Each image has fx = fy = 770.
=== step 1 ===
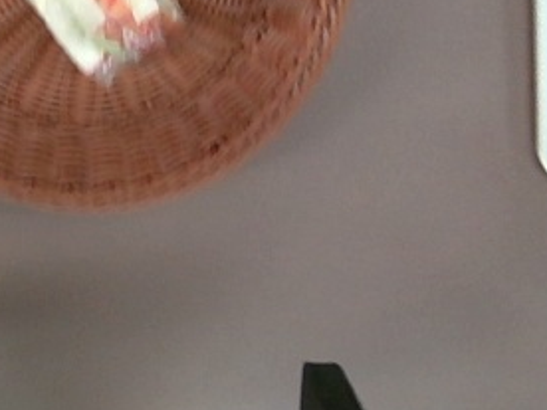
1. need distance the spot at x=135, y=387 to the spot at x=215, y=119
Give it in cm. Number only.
23.3
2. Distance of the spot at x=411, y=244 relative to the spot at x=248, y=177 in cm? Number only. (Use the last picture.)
12.9
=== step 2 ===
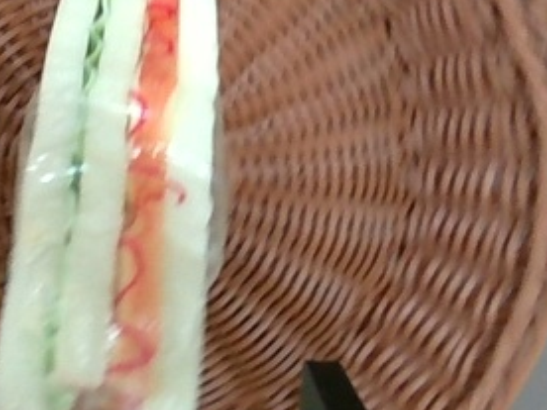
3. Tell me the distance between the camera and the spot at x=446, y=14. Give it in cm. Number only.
25.8
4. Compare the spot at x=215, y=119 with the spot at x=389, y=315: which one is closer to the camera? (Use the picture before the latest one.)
spot at x=215, y=119
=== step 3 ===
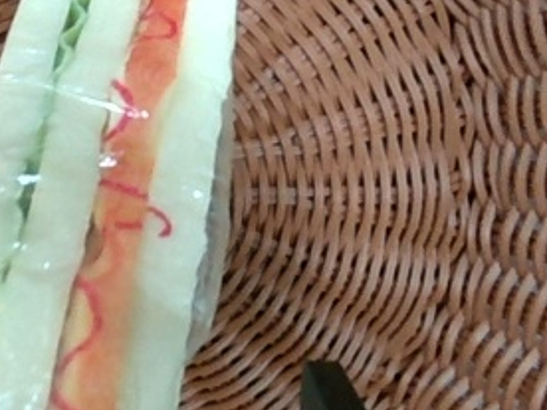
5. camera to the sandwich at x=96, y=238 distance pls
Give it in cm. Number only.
14.3
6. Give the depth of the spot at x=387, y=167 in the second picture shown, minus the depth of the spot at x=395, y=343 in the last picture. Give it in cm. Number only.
4.2
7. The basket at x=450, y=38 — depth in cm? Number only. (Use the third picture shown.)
23.0
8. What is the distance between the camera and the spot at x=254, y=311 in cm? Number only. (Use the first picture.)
57.3
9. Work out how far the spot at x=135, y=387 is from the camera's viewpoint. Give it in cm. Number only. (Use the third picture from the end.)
58.4
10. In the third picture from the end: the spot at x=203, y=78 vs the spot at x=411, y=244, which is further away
spot at x=411, y=244
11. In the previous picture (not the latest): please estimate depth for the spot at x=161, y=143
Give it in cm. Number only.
20.5
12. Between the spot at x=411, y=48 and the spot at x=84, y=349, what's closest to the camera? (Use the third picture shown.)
spot at x=84, y=349
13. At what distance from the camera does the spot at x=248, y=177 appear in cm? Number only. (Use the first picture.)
52.5
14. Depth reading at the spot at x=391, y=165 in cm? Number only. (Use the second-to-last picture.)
29.4
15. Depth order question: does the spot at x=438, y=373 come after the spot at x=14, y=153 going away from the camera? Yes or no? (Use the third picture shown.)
Yes.
